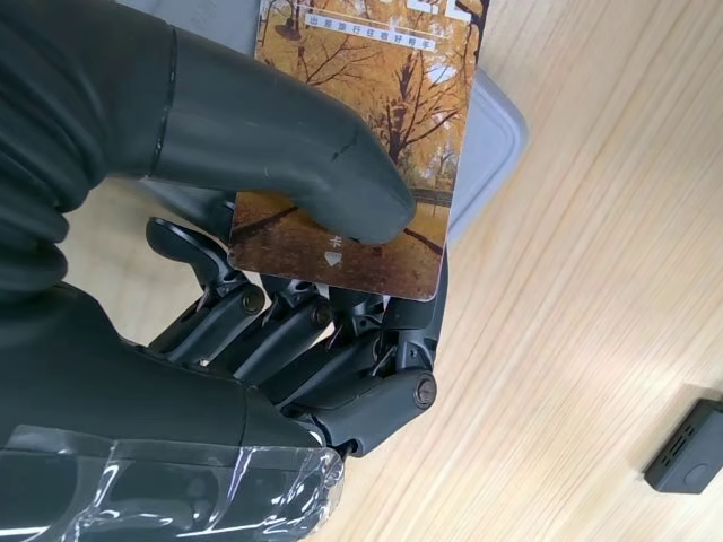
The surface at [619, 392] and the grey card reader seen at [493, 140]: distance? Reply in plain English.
It's about 0.188 m.
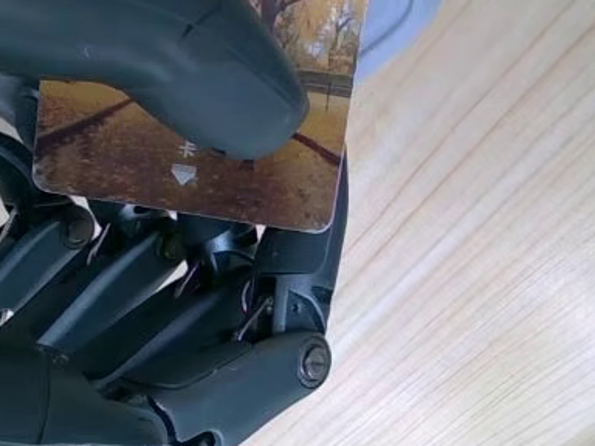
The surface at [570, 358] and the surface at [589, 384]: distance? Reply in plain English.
It's about 0.015 m.
